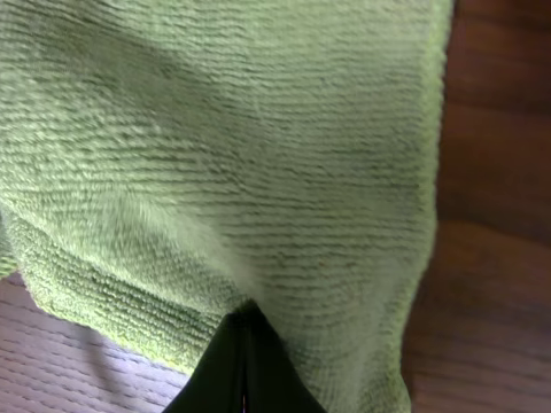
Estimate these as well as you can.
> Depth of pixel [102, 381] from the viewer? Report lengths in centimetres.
approximately 10.5cm
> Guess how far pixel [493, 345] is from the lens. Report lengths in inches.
approximately 3.7in
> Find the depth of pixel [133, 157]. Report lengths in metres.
approximately 0.082m
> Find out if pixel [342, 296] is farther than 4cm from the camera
yes
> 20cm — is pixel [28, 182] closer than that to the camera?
yes
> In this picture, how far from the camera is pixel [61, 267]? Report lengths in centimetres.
approximately 9.2cm
